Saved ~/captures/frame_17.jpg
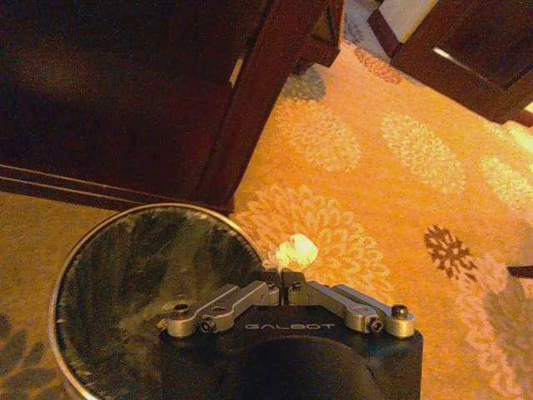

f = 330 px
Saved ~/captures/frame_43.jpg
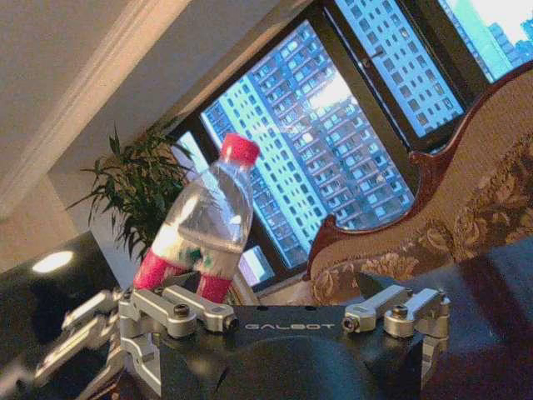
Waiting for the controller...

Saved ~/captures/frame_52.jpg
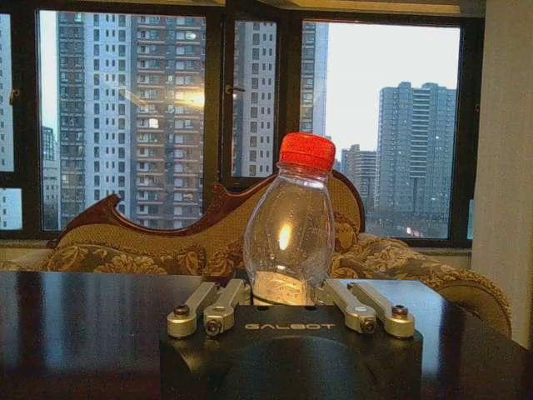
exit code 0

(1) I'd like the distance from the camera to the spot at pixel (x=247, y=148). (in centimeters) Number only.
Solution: 175.3
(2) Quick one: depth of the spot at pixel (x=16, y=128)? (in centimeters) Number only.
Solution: 174.5
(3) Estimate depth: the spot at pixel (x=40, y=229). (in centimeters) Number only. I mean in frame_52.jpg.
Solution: 181.0
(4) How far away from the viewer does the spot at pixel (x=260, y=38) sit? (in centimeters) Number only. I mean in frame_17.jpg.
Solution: 52.5
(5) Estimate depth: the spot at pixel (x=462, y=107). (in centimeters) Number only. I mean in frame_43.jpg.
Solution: 148.1
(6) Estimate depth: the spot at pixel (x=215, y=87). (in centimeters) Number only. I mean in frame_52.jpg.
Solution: 173.0
